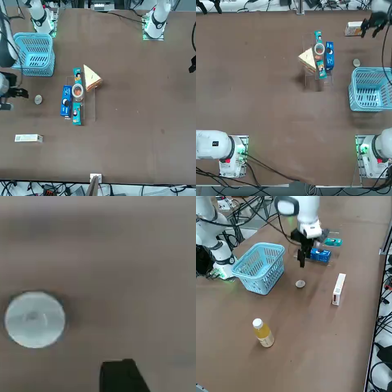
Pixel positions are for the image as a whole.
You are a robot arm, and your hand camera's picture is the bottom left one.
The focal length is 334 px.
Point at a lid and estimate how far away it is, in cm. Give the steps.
Pixel: (33, 320)
Opposite edges: (3, 320), (65, 320)
Apparent size = 65 - 3 = 62 px
Real size ≈ 6.3 cm
Distance = focal length * real size / apparent size = 334 * 6.3 / 62 = 33.9 cm
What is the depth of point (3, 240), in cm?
32.7
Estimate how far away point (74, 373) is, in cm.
36.3
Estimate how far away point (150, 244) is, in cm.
33.2
